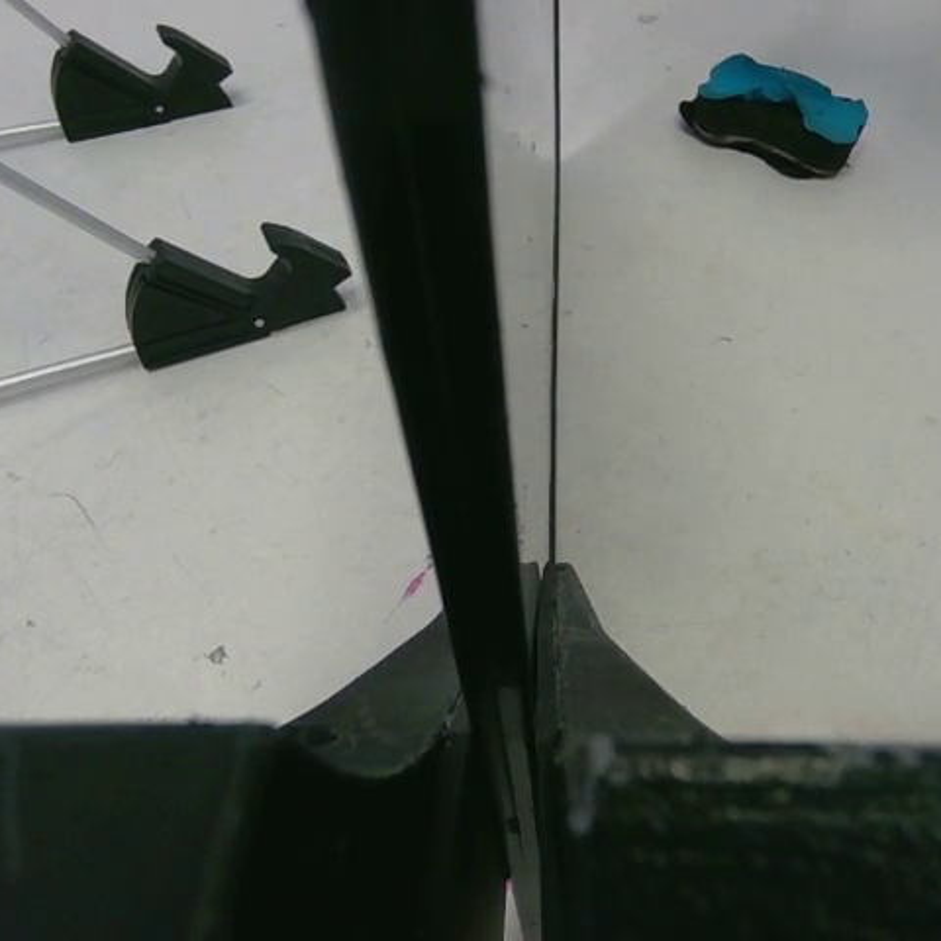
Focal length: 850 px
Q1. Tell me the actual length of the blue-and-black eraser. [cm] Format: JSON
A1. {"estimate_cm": 7.1}

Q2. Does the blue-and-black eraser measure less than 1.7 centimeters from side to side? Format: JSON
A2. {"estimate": false}

